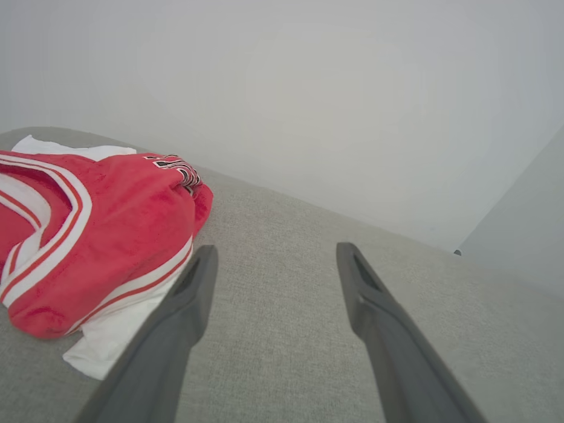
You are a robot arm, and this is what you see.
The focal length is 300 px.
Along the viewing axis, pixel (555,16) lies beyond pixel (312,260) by 15.1 centimeters.
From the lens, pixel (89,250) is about 18.9 centimeters away.
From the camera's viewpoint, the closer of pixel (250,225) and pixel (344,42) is pixel (250,225).
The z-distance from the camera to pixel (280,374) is 21.5 centimeters.
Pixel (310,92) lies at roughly 56.2 centimeters from the camera.
